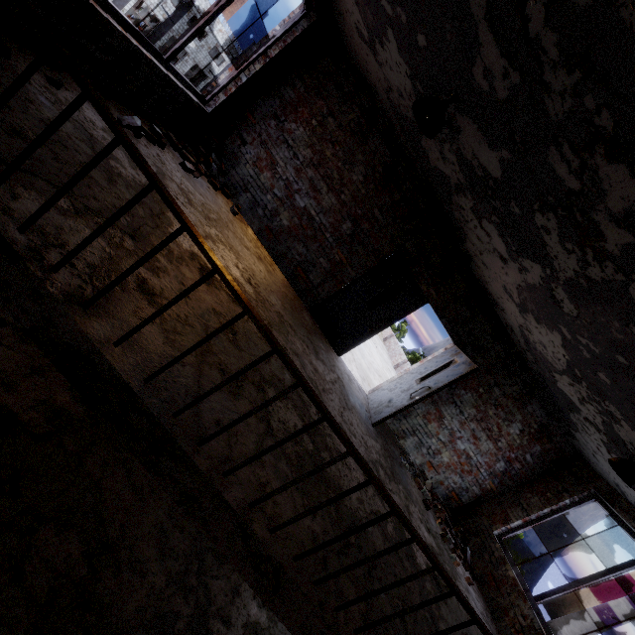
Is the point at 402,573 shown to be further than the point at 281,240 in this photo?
No

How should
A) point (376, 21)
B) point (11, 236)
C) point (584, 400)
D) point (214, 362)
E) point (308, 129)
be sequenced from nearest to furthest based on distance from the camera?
point (11, 236) → point (214, 362) → point (376, 21) → point (584, 400) → point (308, 129)

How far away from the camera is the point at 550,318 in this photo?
4426mm

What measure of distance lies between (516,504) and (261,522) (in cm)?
753

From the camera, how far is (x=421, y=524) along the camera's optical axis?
16.9 ft

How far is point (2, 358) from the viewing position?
4551 mm

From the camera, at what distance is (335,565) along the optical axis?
2521 mm

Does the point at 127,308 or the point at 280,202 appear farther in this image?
the point at 280,202

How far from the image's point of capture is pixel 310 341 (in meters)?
5.52

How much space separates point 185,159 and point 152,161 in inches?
51.7

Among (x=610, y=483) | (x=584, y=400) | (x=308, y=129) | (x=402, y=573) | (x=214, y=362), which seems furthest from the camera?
(x=610, y=483)

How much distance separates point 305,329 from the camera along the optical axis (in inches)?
223

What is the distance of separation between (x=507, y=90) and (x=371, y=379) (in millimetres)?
7100

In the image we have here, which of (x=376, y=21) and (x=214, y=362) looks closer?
(x=214, y=362)

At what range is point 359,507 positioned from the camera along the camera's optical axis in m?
3.50

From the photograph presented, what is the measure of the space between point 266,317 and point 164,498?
386 centimetres

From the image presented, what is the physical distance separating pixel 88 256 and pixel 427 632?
458 centimetres

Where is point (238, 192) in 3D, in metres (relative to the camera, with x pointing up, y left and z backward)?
(2.46, 1.56, -6.29)

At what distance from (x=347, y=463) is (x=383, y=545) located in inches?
35.0

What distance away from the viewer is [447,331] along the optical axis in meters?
6.63

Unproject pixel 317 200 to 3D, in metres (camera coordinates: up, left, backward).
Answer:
(2.28, 0.01, -6.21)

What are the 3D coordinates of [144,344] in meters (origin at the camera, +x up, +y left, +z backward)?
(-0.18, 1.12, -2.06)

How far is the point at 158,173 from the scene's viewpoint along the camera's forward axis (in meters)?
3.88
